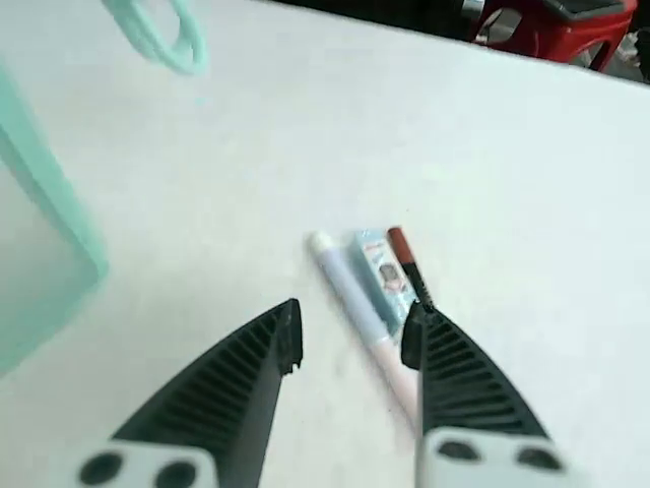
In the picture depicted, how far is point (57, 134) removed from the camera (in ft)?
0.93

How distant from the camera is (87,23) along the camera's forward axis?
13.05 inches

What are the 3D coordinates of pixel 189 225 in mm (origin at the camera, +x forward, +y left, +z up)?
(270, 85, 11)

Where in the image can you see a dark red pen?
[406, 266]

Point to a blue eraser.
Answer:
[381,268]

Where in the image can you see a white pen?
(350, 290)

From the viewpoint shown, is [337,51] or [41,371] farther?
[337,51]

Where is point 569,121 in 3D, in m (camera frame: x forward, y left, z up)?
(0.372, -0.191, 0.099)

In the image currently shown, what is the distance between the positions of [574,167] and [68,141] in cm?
35.2

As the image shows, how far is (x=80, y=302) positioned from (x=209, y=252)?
70 millimetres

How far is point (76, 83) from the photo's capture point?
0.30m

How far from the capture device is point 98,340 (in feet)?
0.77

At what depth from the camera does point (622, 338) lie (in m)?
0.29

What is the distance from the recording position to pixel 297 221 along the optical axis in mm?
284

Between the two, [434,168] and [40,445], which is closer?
[40,445]

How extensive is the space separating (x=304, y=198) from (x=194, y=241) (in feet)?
0.24

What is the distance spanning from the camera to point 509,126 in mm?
355

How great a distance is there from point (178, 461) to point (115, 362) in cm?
18.1

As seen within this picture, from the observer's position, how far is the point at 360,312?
256mm
